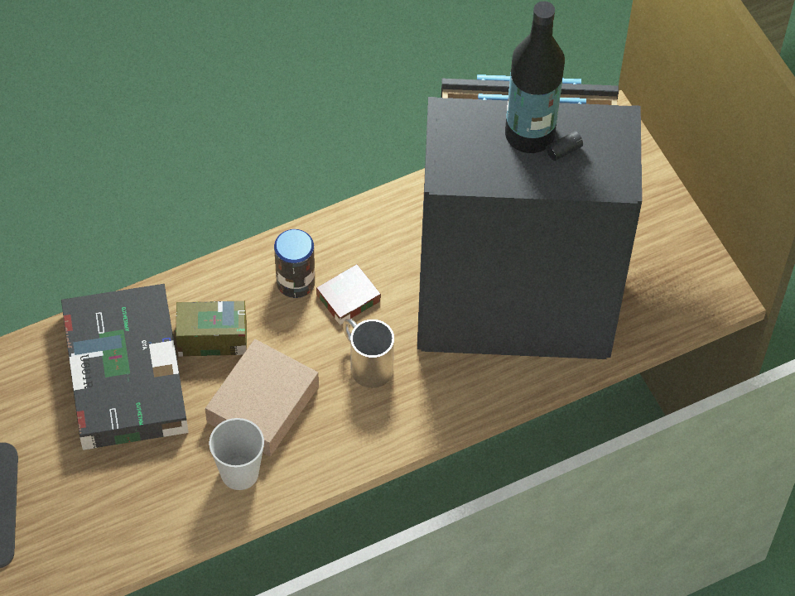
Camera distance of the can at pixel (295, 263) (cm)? 369 cm
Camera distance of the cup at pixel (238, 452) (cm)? 363 cm
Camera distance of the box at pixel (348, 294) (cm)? 377 cm
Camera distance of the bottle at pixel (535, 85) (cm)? 322 cm
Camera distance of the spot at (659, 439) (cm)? 355 cm
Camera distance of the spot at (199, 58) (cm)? 490 cm
